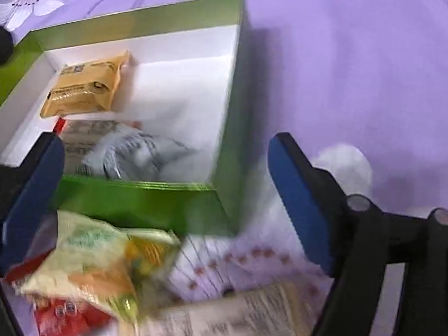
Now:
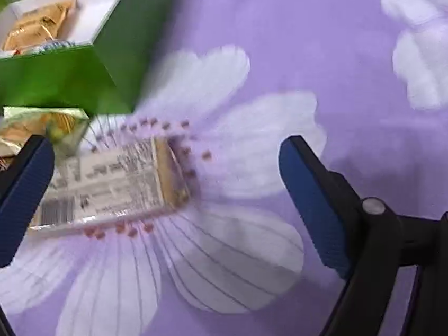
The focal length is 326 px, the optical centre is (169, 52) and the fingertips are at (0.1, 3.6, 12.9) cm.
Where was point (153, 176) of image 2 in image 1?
out of view
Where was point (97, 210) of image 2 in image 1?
out of view
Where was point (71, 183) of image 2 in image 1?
out of view
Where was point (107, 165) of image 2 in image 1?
[228, 321]
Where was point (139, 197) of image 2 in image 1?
out of view
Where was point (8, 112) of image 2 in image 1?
[66, 224]
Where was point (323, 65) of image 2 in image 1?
[444, 169]
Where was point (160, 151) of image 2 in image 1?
[294, 305]
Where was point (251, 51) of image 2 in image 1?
[368, 152]
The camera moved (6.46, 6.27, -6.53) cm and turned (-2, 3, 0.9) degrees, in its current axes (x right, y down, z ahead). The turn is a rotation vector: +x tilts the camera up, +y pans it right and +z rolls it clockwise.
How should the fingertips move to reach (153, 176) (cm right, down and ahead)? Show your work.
Match in image 1: out of view, so can't triangulate
Depth ~ 17.8 cm
Right of the camera ~ -0.9 cm
Down from the camera ~ 7.2 cm
Offset = (right, down, depth) - fingertips = (-0.9, 7.2, 17.8) - (0.1, 3.6, 12.9) = (-1.0, 3.6, 4.9) cm
Between the fingers? no
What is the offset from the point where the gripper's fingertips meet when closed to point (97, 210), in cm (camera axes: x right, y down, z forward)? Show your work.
Match in image 1: out of view, so can't triangulate
Depth ~ 16.8 cm
Right of the camera ~ -4.2 cm
Down from the camera ~ 9.1 cm
Offset = (right, down, depth) - fingertips = (-4.2, 9.1, 16.8) - (0.1, 3.6, 12.9) = (-4.3, 5.5, 3.9) cm
Between the fingers? no
